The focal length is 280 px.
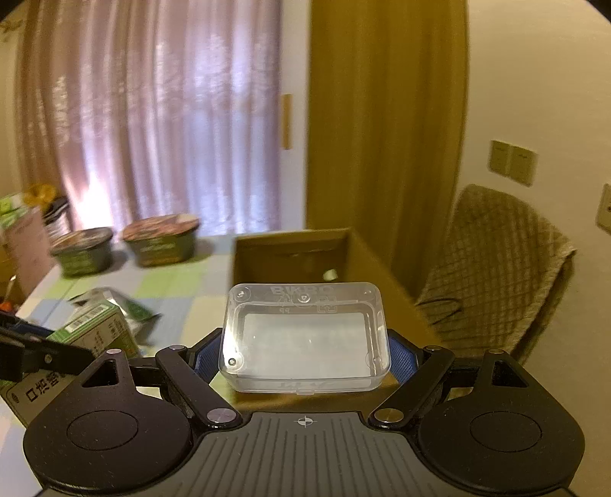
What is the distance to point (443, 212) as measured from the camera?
86.9 cm

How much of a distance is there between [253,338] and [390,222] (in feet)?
2.61

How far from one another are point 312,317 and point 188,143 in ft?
5.12

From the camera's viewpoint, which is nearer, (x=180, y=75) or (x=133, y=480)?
(x=133, y=480)

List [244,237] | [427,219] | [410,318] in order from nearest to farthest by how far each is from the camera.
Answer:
[410,318], [244,237], [427,219]

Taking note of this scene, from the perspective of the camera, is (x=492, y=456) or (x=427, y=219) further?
(x=427, y=219)

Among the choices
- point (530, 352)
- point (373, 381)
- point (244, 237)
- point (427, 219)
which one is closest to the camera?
point (373, 381)

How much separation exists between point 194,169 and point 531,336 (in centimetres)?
166.7

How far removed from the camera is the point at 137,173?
4.457 feet

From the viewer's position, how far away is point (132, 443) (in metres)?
0.04

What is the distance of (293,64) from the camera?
83.0 centimetres

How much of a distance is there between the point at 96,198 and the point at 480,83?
1.90 meters

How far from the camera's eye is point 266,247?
49.3 cm

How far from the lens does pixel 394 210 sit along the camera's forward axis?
2.738ft

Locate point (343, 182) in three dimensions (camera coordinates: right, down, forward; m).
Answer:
(0.107, -0.226, 0.763)

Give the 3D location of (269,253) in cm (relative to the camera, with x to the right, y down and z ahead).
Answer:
(-6.0, -2.0, 50.0)

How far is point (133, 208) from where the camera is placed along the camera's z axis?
1.43 meters

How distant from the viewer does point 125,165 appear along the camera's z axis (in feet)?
4.26

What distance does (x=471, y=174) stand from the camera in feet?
2.43

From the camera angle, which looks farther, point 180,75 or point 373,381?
point 180,75

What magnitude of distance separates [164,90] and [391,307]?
1.54 m

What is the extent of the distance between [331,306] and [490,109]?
826 mm

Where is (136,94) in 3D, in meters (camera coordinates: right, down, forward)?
(-0.903, -0.914, 1.138)
